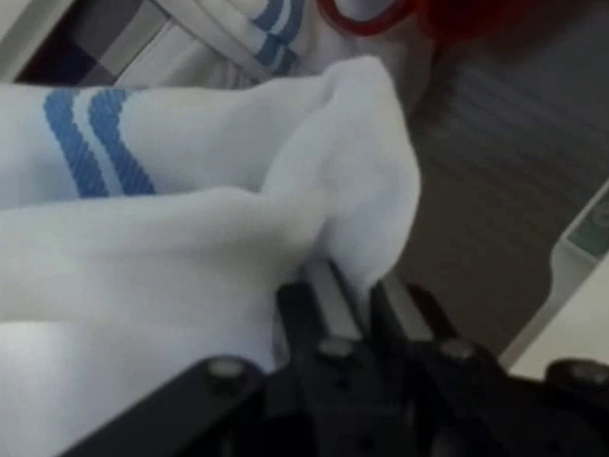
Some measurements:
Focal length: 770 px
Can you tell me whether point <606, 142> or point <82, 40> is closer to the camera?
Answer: point <82, 40>
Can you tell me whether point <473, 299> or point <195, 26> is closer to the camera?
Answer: point <195, 26>
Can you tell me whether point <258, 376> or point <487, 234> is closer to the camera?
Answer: point <258, 376>
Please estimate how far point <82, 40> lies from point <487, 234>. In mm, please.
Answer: 305 mm
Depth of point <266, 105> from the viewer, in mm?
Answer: 181 mm
